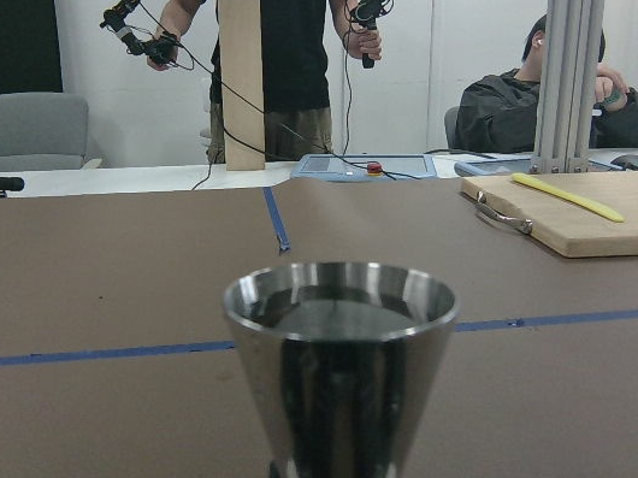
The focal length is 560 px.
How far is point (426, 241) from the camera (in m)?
0.519
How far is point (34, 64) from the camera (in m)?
2.314
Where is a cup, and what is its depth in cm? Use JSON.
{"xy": [338, 366], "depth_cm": 16.9}
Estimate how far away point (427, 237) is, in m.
0.526
